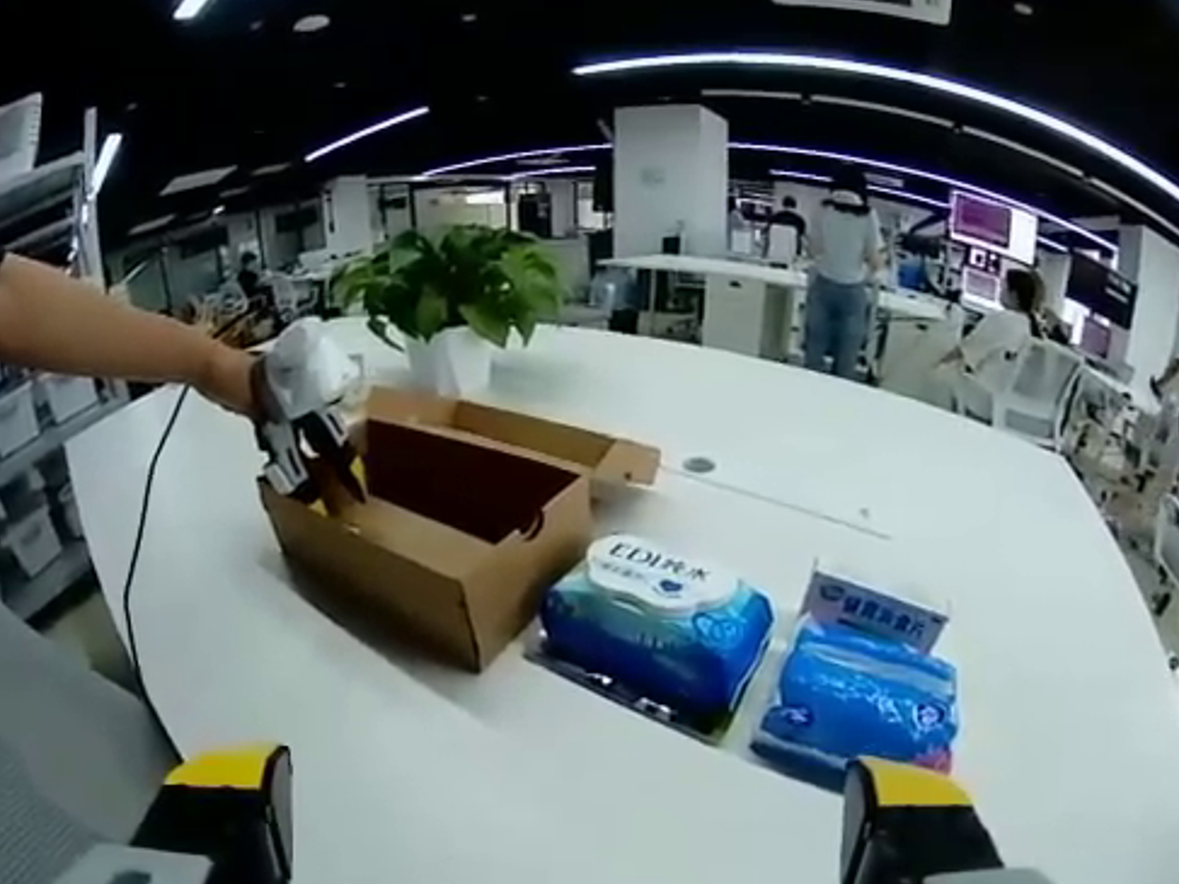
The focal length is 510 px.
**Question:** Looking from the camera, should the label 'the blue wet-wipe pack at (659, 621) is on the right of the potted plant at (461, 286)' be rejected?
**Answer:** no

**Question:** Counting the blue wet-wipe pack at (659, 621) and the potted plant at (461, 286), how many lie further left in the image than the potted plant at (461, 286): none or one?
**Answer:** none

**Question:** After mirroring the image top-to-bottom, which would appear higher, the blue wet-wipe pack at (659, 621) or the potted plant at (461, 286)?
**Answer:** the blue wet-wipe pack

